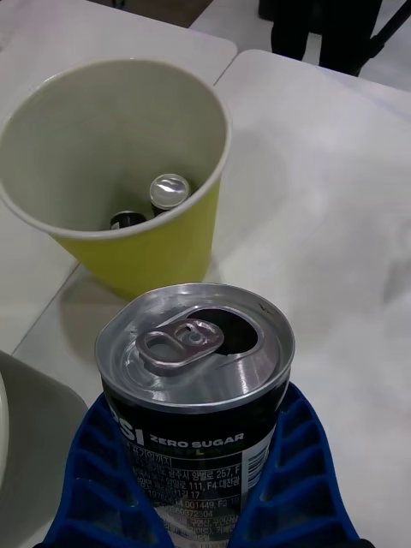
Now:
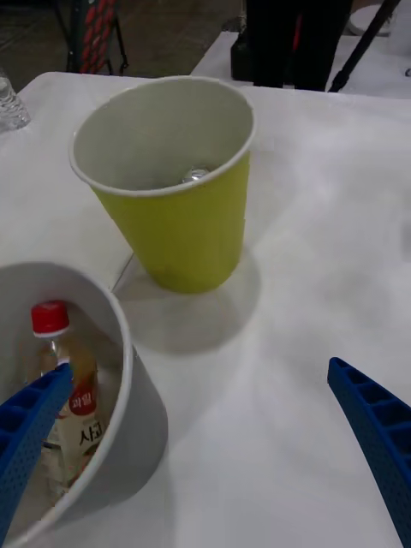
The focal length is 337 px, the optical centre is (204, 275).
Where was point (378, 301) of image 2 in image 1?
[344, 353]
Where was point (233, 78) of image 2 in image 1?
[259, 15]
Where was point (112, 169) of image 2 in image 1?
[62, 164]
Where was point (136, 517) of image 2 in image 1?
out of view
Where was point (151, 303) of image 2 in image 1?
[101, 312]
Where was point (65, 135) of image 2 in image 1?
[39, 79]
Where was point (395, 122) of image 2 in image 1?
out of view
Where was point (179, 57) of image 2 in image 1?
out of view
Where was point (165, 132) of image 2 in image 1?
[133, 122]
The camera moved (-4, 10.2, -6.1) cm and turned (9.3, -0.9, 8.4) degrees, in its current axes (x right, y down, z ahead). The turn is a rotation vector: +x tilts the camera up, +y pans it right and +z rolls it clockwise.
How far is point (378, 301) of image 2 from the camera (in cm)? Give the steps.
In image 1: (344, 353)
Lens distortion: small
Corrected for the turn = (344, 353) rotated by (-9.3, 0.9, -8.4) degrees = (372, 391)
Parallax in y = 391 - 301 = 90 px
Pixels from centre = 391 - 275 = 116 px
Depth = (focal length × move down - pixels from centre × move ahead) / parallax = (337 × 10.2 - 116 × (-6.1)) / 90 = (3437.4 - (-707.6)) / 90 = 4145 / 90 = 46.1 cm
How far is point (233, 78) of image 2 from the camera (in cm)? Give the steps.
In image 1: (259, 15)
Lens distortion: small
Corrected for the turn = (259, 15) rotated by (-9.3, 0.9, -8.4) degrees = (228, 88)
Parallax in y = 88 - 78 = 10 px
Pixels from centre = 88 - 275 = -187 px
Depth = (focal length × move down - pixels from centre × move ahead) / parallax = (337 × 10.2 - (-187) × (-6.1)) / 10 = (3437.4 - 1140.7) / 10 = 2296.7 / 10 = 229.7 cm
